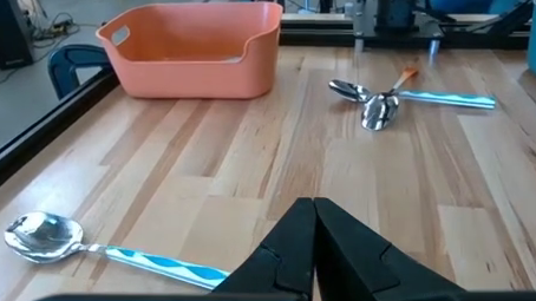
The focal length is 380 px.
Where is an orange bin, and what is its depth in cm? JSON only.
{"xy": [189, 50], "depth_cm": 53.7}
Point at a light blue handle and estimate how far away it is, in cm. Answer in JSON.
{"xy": [202, 276], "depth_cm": 23.2}
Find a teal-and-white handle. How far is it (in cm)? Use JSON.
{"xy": [475, 100], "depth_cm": 40.5}
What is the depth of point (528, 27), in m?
0.54
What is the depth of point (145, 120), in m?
0.41
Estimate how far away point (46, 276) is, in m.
0.25
